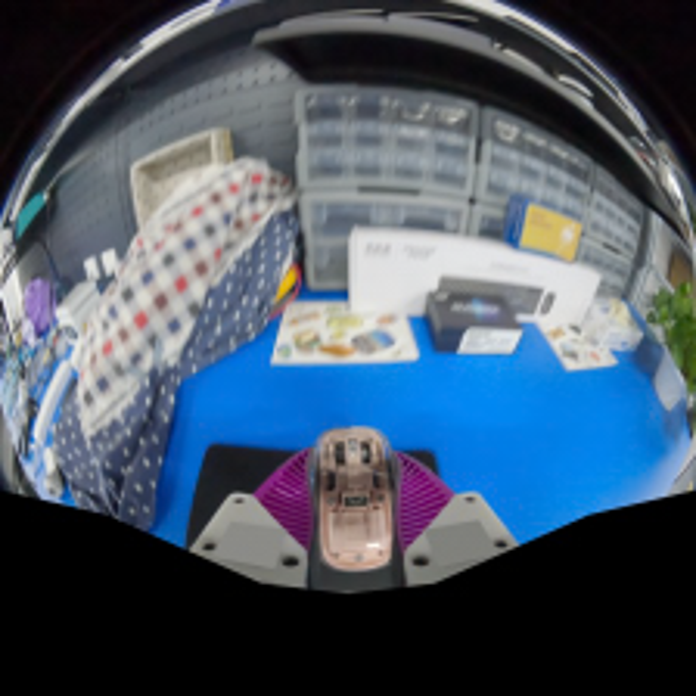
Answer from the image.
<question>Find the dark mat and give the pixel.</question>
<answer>(243,473)</answer>
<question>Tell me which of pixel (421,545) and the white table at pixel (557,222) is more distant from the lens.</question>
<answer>I can't spot any white table.</answer>
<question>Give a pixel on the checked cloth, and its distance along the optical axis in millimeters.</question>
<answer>(172,296), 296 millimeters</answer>
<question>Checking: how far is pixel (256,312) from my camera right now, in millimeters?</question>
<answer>390 millimeters</answer>
